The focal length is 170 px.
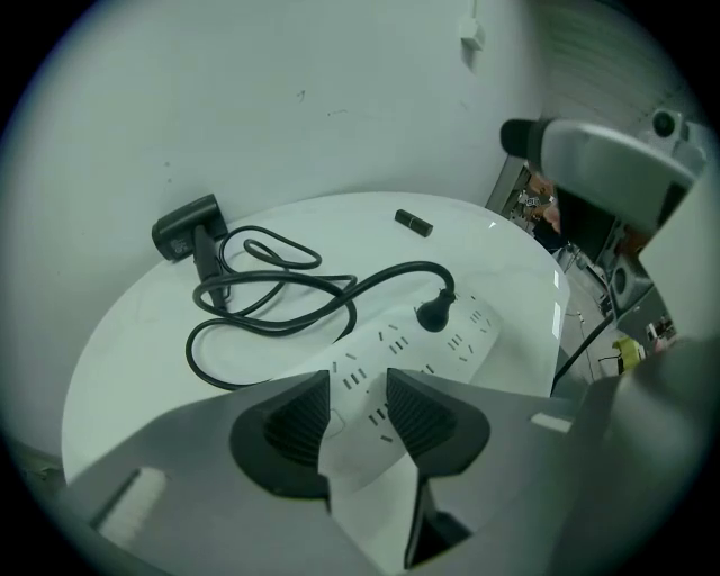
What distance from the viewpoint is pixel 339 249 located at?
0.784 ft

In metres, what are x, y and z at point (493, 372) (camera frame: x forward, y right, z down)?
(0.131, 0.132, 0.085)

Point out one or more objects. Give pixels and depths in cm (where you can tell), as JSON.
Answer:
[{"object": "white power strip", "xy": [450, 344], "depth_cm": 12.0}, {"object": "socket", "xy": [474, 37]}, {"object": "black hair dryer", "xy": [188, 228]}, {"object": "black plug", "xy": [435, 313], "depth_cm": 12.2}]

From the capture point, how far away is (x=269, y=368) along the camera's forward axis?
130 millimetres

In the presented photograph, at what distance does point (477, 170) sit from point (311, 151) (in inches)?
33.82

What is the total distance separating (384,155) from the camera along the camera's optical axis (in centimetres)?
37.1

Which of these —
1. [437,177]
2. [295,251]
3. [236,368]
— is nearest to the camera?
[236,368]

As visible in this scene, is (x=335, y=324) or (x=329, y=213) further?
(x=329, y=213)

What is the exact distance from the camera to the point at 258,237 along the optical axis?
0.803 ft

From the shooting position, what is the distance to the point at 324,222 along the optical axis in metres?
0.284

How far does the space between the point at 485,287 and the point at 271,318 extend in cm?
27.7

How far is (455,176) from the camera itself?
1.939ft

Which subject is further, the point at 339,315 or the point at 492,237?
the point at 492,237

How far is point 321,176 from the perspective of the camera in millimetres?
326

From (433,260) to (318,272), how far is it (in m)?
0.166

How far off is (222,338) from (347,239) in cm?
20.8

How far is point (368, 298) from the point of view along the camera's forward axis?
18.6cm

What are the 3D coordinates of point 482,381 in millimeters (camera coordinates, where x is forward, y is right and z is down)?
(126, 115, 90)
